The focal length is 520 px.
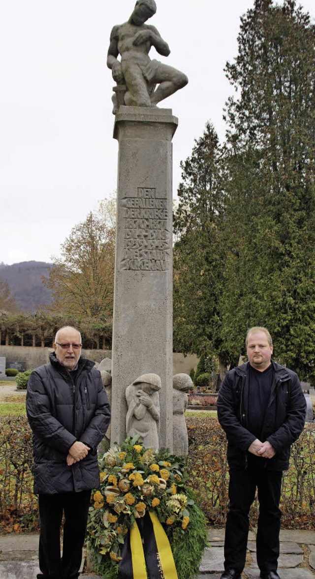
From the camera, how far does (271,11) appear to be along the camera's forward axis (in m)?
20.5

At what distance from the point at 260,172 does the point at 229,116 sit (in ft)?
12.5

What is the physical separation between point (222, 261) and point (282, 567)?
69.1ft

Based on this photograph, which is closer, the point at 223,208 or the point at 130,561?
the point at 130,561

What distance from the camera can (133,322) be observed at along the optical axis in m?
5.21

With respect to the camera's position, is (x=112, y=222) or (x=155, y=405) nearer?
(x=155, y=405)

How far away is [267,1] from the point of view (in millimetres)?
21125

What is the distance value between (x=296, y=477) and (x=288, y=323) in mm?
12302

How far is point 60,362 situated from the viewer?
3.59 m

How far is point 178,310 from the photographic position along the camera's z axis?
25500 mm

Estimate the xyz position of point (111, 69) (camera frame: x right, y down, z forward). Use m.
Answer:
(-0.50, -2.43, 5.70)

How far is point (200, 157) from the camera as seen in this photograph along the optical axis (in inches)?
1091

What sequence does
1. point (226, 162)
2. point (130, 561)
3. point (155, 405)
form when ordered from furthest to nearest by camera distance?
point (226, 162) → point (155, 405) → point (130, 561)

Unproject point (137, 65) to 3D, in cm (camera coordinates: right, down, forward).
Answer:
(-21, -241, 556)

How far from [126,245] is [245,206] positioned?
1597 cm

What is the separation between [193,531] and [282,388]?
1.28m

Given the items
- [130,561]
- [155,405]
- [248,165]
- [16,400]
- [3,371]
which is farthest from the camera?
[3,371]

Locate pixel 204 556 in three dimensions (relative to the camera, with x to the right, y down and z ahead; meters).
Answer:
(0.41, 2.34, 4.53)

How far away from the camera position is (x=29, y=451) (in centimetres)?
537

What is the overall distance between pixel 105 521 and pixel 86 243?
3105cm

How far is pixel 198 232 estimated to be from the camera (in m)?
25.9

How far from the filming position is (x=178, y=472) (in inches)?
162
